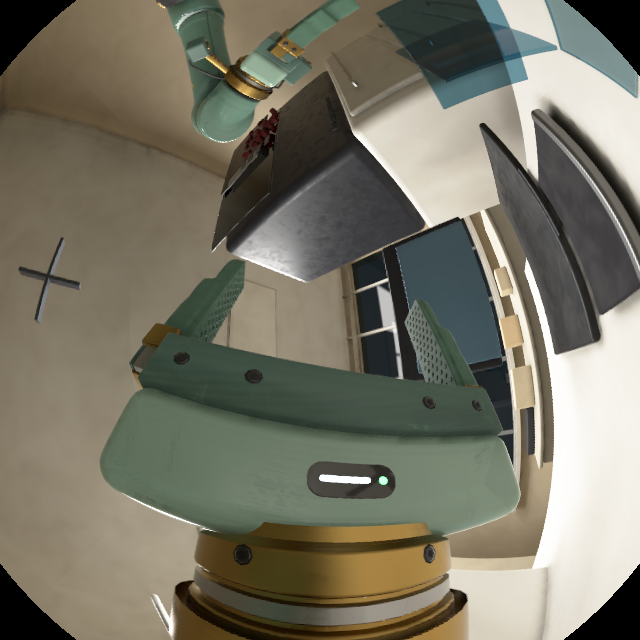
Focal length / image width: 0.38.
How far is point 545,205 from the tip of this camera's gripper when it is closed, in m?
0.44

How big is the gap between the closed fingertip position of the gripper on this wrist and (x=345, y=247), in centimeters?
116.5

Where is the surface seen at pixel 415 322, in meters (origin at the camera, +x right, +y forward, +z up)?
(0.060, 0.145, -0.002)

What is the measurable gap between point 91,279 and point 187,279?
35.22 inches

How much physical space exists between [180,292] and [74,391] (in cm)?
124.0

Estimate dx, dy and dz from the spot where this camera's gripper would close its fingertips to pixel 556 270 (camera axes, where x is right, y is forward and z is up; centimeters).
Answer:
(44.3, 14.5, 7.7)

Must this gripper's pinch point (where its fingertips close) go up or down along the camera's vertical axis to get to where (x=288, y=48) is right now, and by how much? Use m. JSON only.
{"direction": "up", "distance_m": 0.231}

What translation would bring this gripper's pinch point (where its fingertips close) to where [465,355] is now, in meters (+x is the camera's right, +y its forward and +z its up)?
(0.405, 0.444, -0.118)

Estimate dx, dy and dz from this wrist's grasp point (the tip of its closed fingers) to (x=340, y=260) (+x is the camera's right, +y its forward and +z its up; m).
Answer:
(0.112, 1.223, 0.328)

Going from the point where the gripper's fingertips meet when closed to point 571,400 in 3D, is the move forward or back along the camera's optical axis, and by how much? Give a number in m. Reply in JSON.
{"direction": "forward", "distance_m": 0.180}

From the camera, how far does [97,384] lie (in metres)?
1.17

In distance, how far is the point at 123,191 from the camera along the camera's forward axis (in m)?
1.53

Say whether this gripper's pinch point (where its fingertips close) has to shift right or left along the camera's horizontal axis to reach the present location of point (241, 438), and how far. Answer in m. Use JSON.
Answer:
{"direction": "left", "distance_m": 0.023}

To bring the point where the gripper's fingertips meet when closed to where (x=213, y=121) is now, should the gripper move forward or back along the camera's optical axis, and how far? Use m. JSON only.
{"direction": "forward", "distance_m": 0.060}

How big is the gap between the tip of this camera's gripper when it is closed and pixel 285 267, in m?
1.31

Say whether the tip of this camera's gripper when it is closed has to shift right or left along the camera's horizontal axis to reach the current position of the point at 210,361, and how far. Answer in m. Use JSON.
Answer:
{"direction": "left", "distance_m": 0.036}

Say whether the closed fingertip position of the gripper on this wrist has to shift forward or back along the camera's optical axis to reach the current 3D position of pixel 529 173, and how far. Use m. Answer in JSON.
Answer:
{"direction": "forward", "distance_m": 0.121}

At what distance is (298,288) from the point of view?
304.3 centimetres

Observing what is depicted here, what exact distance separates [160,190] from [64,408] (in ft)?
7.04

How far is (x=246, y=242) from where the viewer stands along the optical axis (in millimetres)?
1138
